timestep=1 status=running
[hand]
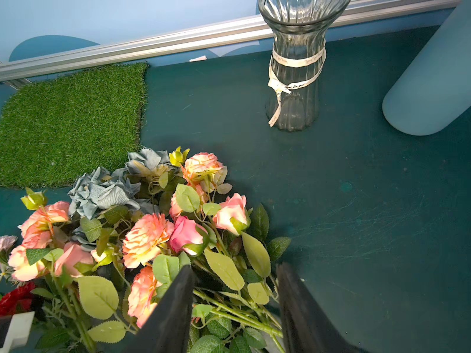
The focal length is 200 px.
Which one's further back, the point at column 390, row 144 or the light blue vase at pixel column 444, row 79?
The point at column 390, row 144
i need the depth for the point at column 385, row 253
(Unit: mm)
309 mm
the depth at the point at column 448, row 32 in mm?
225 mm
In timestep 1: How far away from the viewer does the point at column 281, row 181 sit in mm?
372 mm
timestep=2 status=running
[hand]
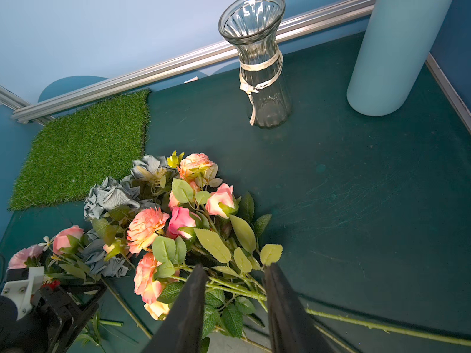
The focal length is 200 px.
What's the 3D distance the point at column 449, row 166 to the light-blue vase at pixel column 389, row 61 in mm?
192 mm
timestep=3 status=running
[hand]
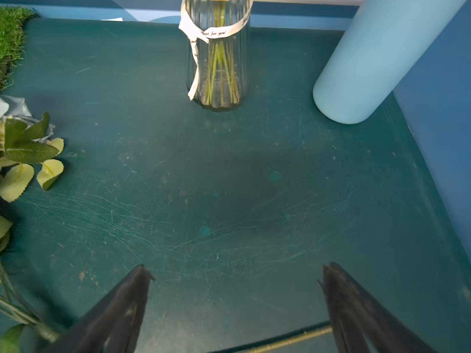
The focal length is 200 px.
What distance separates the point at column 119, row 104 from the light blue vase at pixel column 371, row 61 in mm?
372 mm
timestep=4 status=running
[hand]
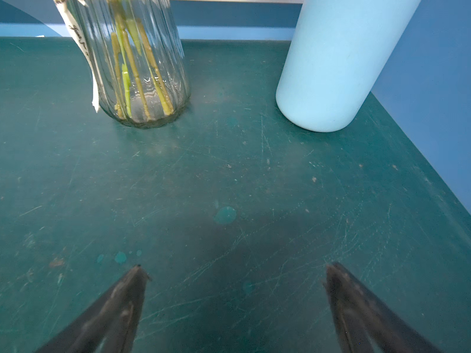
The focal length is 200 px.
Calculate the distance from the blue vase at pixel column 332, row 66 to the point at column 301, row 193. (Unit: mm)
118 mm
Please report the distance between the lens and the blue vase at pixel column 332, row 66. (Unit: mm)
189 mm
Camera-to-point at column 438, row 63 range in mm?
246 mm
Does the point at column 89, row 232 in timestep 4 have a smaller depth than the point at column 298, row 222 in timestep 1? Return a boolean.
True
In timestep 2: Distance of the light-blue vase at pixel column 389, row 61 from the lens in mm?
292 mm
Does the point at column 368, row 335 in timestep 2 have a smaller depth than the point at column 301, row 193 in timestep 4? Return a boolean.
False
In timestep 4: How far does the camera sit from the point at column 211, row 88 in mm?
287 mm
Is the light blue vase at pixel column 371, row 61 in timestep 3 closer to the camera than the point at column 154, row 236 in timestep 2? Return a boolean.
True
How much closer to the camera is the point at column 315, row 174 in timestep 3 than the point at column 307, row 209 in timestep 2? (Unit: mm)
71 mm
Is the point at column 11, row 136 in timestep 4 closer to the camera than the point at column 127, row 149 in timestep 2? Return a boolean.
True
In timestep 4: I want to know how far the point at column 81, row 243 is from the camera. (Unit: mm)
158 mm
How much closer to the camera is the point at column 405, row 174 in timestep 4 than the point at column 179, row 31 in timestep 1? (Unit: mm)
211 mm
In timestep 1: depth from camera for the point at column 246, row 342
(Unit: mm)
288 mm
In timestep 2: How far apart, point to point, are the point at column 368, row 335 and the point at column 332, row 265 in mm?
86 mm
